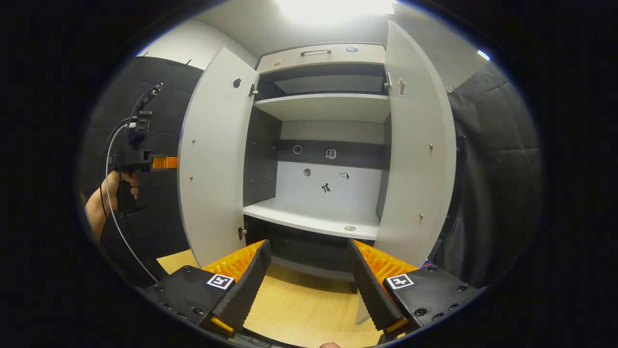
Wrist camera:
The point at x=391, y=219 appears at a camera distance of 29.5 centimeters.
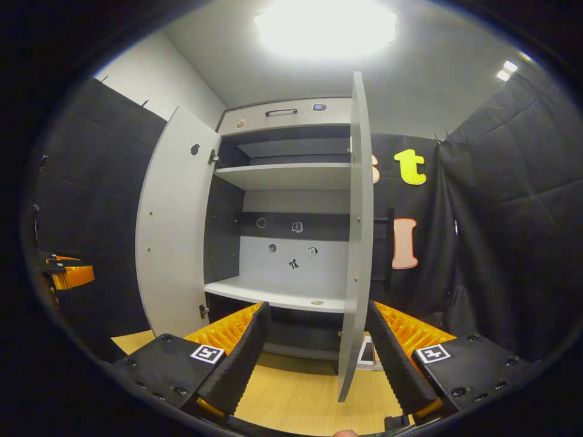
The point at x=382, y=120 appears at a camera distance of 122.3 centimeters.
